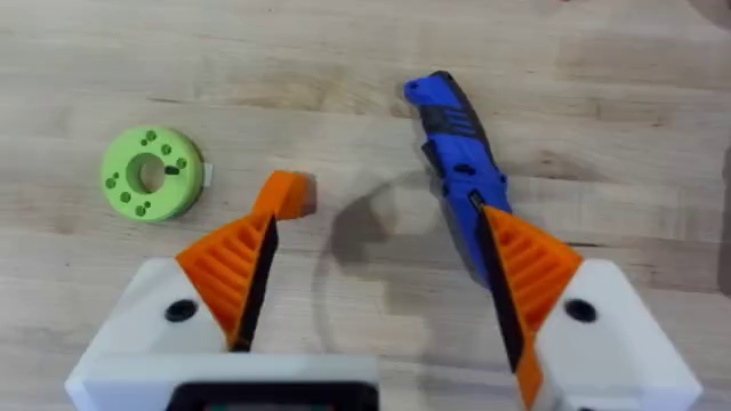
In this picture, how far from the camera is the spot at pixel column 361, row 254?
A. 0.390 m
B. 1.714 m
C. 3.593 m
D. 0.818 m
A
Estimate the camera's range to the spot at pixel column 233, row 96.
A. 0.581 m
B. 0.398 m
B
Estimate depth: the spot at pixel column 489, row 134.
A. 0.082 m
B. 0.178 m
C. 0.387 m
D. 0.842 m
C
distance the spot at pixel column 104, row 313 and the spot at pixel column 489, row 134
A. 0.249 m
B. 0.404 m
B
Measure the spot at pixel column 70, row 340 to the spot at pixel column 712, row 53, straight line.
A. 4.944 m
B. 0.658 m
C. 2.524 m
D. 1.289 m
B
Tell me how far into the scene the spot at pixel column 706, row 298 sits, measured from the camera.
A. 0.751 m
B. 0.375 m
B
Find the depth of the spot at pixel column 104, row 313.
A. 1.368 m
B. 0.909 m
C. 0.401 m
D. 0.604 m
C
